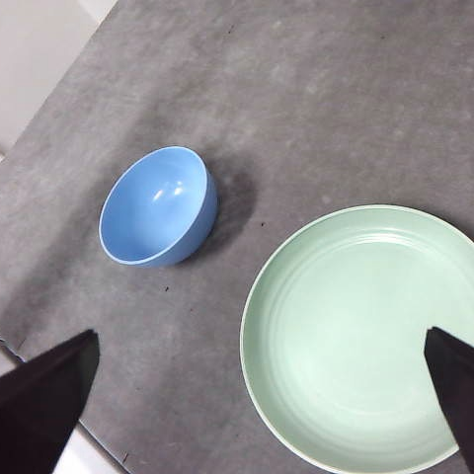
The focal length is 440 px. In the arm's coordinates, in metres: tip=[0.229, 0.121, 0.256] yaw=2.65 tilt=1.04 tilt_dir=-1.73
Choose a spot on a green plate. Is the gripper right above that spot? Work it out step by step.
Green plate: pixel (345, 301)
Going straight down, the gripper lands at: (426, 448)
Gap right in the picture ≈ -0.044 m
Gap up in the picture ≈ 0.112 m
Picture right, in the arm's axes = (cos(yaw), sin(yaw)) = (cos(2.65), sin(2.65)) = (-0.882, 0.472)
Picture up, in the arm's axes = (-sin(yaw), cos(yaw)) = (-0.472, -0.882)
Move = gap right · picture right + gap up · picture up = -0.044 · (-0.882, 0.472) + 0.112 · (-0.472, -0.882) = (-0.014, -0.120) m
New position = tip + move = (0.229, 0.121) + (-0.014, -0.120) = (0.215, 0.001) m
Length of the move = √((-0.014)² + (-0.120)²) = 0.121 m
Lined up (within 0.02 m)? 0.121 ≥ 0.02, so no
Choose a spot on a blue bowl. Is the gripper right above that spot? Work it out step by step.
Blue bowl: pixel (158, 214)
Going straight down, the gripper lands at: (426, 448)
Gap right in the picture ≈ -0.245 m
Gap up in the picture ≈ 0.254 m
Picture right, in the arm's axes = (cos(yaw), sin(yaw)) = (cos(2.65), sin(2.65)) = (-0.882, 0.472)
Picture up, in the arm's axes = (-sin(yaw), cos(yaw)) = (-0.472, -0.882)
Move = gap right · picture right + gap up · picture up = -0.245 · (-0.882, 0.472) + 0.254 · (-0.472, -0.882) = (0.096, -0.340) m
New position = tip + move = (0.229, 0.121) + (0.096, -0.340) = (0.325, -0.219) m
Length of the move = √(0.096² + (-0.340)²) = 0.353 m
Lined up (within 0.02 m)? 0.353 ≥ 0.02, so no
